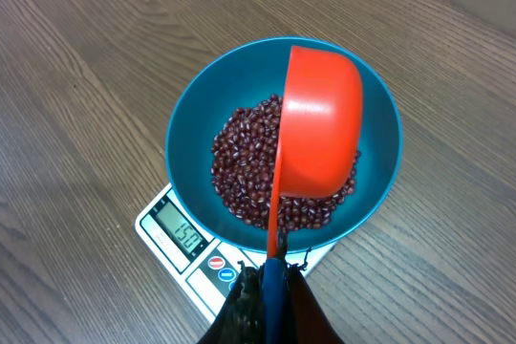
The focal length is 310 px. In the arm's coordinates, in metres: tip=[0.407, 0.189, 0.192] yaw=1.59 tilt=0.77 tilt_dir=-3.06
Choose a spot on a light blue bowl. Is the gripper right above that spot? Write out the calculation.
Light blue bowl: pixel (237, 81)
Going straight down, the gripper lands at: (294, 282)
Gap right in the image ≈ -0.047 m
Gap up in the image ≈ 0.163 m
Image right, in the arm's axes = (cos(yaw), sin(yaw)) = (cos(1.59), sin(1.59)) = (-0.019, 1.000)
Image up, in the arm's axes = (-sin(yaw), cos(yaw)) = (-1.000, -0.019)
Move = gap right × image right + gap up × image up = -0.047 × (-0.019, 1.000) + 0.163 × (-1.000, -0.019) = (-0.162, -0.050) m
Goal = tip + move = (0.407, 0.189) + (-0.162, -0.050) = (0.245, 0.139) m
Distance to move = √((-0.162)² + (-0.050)²) = 0.170 m
Lined up (within 0.02 m)? 0.170 ≥ 0.02, so no
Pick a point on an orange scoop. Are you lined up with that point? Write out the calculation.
Orange scoop: pixel (319, 130)
Going straight down, the gripper lands at: (294, 282)
Gap right in the image ≈ 0.015 m
Gap up in the image ≈ 0.059 m
Image right, in the arm's axes = (cos(yaw), sin(yaw)) = (cos(1.59), sin(1.59)) = (-0.019, 1.000)
Image up, in the arm's axes = (-sin(yaw), cos(yaw)) = (-1.000, -0.019)
Move = gap right × image right + gap up × image up = 0.015 × (-0.019, 1.000) + 0.059 × (-1.000, -0.019) = (-0.059, 0.014) m
Goal = tip + move = (0.407, 0.189) + (-0.059, 0.014) = (0.348, 0.203) m
Distance to move = √((-0.059)² + 0.014²) = 0.061 m
Lined up (within 0.02 m)? 0.061 ≥ 0.02, so no
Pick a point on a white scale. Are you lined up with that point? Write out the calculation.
White scale: pixel (199, 258)
Going straight down, the gripper lands at: (294, 282)
Gap right in the image ≈ -0.086 m
Gap up in the image ≈ 0.020 m
Image right, in the arm's axes = (cos(yaw), sin(yaw)) = (cos(1.59), sin(1.59)) = (-0.019, 1.000)
Image up, in the arm's axes = (-sin(yaw), cos(yaw)) = (-1.000, -0.019)
Move = gap right × image right + gap up × image up = -0.086 × (-0.019, 1.000) + 0.020 × (-1.000, -0.019) = (-0.018, -0.086) m
Goal = tip + move = (0.407, 0.189) + (-0.018, -0.086) = (0.389, 0.103) m
Distance to move = √((-0.018)² + (-0.086)²) = 0.088 m
Lined up (within 0.02 m)? 0.088 ≥ 0.02, so no
